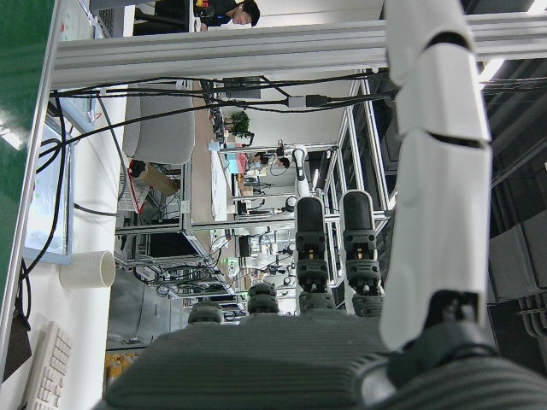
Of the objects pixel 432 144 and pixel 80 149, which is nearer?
pixel 432 144

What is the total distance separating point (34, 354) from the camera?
0.751 meters

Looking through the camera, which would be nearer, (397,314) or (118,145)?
(397,314)

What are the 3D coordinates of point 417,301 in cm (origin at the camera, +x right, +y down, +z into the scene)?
(3.0, 2.0, 8.3)

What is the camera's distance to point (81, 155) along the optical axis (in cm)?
101.5

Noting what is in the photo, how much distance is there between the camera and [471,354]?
74 mm

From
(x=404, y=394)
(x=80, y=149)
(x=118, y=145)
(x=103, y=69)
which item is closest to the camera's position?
(x=404, y=394)

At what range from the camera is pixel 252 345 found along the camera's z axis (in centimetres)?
9.7

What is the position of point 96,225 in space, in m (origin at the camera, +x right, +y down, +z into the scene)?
(-0.485, 0.049, 1.076)

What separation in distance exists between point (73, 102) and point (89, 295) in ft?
1.610

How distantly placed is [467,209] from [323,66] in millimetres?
509

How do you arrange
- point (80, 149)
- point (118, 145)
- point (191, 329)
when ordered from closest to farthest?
point (191, 329) → point (80, 149) → point (118, 145)

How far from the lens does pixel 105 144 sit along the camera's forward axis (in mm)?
1175

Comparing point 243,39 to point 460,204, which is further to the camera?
point 243,39

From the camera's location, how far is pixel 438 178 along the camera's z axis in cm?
8.1

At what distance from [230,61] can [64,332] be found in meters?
0.676

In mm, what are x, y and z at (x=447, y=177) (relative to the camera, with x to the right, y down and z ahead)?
(35, -6, 80)

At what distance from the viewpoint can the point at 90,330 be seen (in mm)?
1000

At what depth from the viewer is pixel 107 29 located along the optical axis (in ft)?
3.847

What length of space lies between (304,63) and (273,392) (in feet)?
1.713

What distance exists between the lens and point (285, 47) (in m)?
0.538

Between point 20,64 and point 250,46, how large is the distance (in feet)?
0.970

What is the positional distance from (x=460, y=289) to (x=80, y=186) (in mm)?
1061
